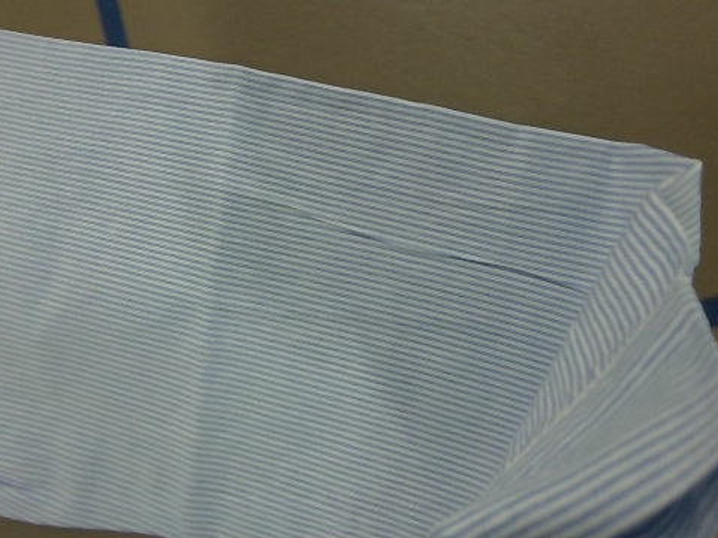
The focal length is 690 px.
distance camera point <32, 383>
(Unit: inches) roughly 11.5 inches
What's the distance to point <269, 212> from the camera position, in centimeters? roughly 26.4 centimeters
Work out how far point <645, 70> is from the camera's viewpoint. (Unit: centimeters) roughly 23.1 centimeters
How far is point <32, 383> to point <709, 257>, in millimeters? roughly 265 millimeters
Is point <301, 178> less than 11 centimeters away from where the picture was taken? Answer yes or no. no
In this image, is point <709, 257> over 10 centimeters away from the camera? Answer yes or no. yes
